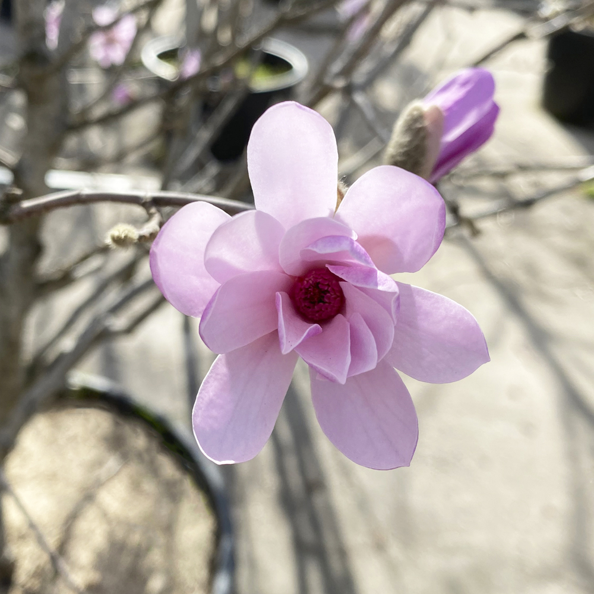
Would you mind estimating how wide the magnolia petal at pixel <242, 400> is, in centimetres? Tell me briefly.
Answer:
Maybe 2.5 cm.
